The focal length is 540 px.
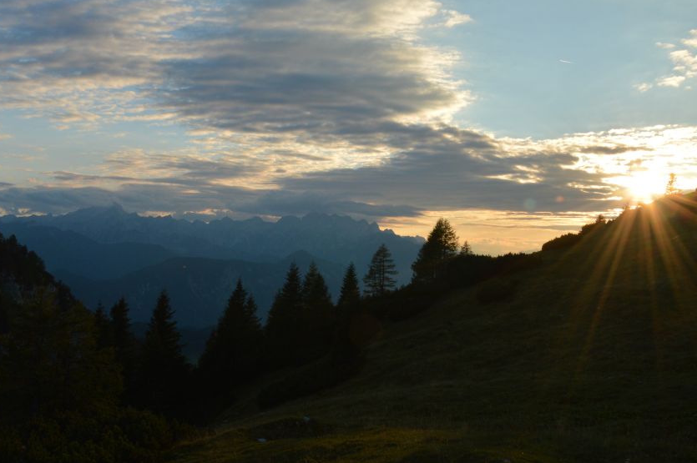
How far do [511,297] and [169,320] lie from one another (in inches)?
1795

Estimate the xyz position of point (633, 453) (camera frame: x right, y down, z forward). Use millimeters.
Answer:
(7752, 6057, 15385)

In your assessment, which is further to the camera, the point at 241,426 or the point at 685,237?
the point at 685,237

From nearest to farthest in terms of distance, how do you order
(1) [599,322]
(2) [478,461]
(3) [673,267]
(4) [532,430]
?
(2) [478,461]
(4) [532,430]
(1) [599,322]
(3) [673,267]

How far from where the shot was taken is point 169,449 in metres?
23.7

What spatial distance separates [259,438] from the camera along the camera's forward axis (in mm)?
23361

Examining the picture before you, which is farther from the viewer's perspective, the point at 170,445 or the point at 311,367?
the point at 311,367

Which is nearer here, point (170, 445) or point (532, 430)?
point (532, 430)

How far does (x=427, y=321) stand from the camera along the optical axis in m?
48.9

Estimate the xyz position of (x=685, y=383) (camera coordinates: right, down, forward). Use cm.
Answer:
(1336, 604, 2252)

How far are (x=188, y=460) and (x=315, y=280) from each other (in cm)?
5384

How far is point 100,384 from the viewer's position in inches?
1471

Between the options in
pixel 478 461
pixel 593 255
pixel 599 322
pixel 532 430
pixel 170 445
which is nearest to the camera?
pixel 478 461

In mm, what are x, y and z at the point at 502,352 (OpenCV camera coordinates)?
(9196, 7260, 33259)

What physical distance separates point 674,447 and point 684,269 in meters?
27.4

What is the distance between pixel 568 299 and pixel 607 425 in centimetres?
2269

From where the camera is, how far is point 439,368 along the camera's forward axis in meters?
33.7

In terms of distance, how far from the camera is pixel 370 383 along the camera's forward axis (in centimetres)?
3649

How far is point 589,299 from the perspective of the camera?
3881 centimetres

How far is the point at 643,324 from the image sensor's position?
31.6 metres

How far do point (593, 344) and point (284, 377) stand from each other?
29423 mm

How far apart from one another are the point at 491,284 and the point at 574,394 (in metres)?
26.0

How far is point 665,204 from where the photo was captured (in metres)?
62.1
